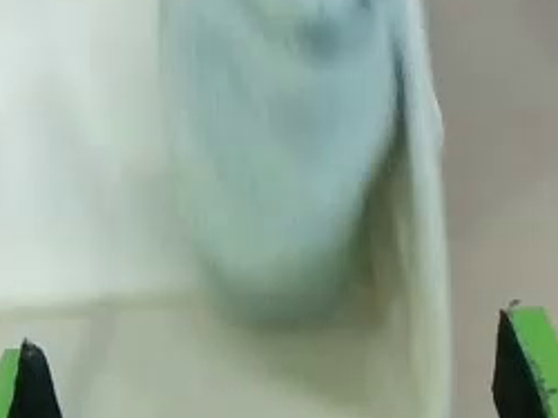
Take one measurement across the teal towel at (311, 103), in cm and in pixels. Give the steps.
True size ≈ 6.9 cm
Endpoints: (168, 103), (398, 103)
Size in pixels = 398 − 168 = 230 px
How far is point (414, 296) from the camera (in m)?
0.25
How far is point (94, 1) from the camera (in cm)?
34.9
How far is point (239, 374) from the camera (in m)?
0.31
